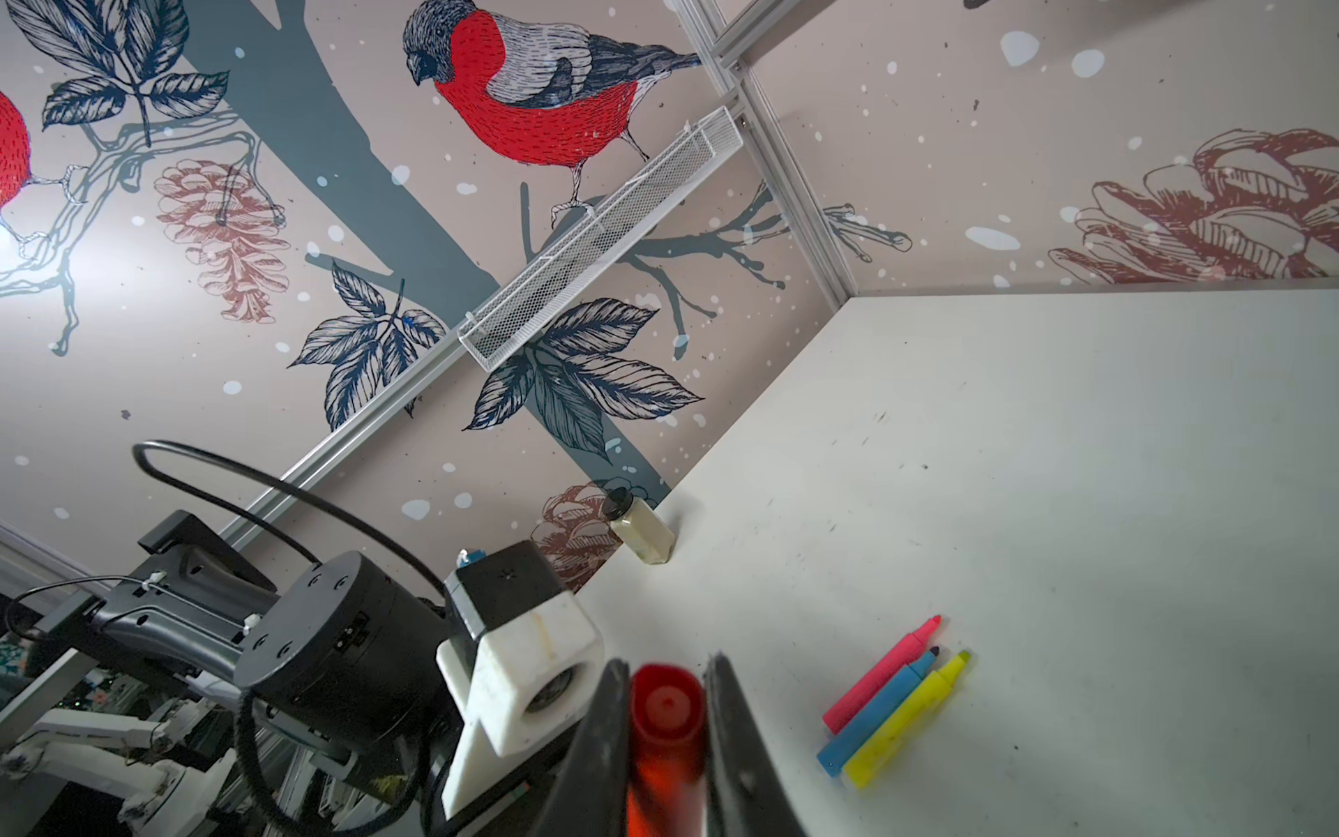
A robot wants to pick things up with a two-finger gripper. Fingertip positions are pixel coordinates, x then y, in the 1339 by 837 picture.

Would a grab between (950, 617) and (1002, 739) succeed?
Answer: No

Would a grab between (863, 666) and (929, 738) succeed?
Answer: Yes

